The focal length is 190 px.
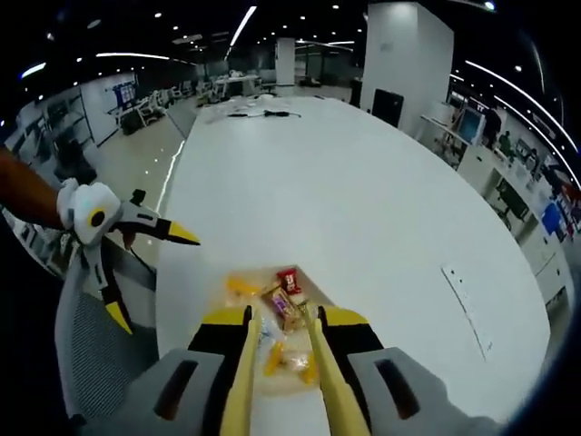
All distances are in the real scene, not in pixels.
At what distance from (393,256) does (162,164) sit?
314.8 centimetres

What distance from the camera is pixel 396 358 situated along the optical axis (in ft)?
0.163

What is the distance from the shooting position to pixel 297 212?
0.431 meters

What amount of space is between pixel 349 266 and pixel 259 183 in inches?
12.28

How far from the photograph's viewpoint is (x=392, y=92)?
73.85 inches

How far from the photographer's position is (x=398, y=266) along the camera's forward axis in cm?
33.1

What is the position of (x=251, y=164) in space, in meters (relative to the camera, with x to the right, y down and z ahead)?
(-0.109, -0.177, 0.570)

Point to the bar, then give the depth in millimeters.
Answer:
[283,306], 257 millimeters

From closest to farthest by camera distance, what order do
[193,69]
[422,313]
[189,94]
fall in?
[422,313], [193,69], [189,94]

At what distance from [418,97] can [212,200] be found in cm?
276.9

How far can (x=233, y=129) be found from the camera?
0.815 meters

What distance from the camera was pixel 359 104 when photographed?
8.910 ft

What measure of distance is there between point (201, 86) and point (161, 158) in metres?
3.833

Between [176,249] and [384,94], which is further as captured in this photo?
[384,94]

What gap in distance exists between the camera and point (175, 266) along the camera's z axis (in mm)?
325

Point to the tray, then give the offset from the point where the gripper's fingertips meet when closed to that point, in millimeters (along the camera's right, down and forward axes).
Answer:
(263, 282), offset (-49, 44, 173)

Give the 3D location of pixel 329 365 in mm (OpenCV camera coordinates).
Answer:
(16, 53, 55)

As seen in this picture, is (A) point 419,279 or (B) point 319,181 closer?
(A) point 419,279

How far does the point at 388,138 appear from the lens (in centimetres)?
80.8
